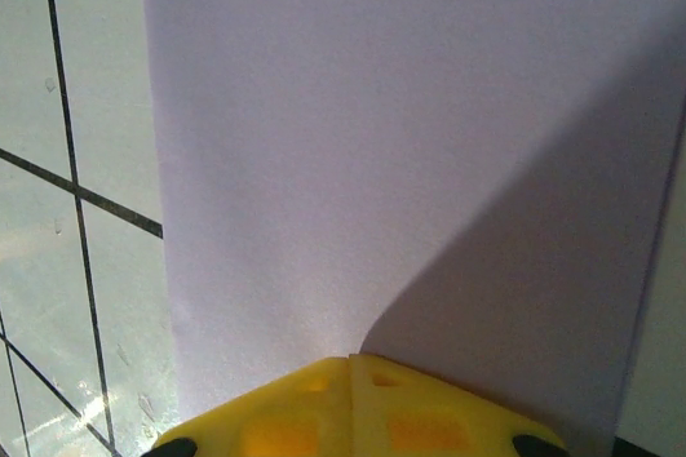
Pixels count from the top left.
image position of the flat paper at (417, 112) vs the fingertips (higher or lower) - Higher
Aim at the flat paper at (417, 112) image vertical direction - Up
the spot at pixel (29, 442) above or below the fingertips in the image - Below
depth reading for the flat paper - 0.073 meters
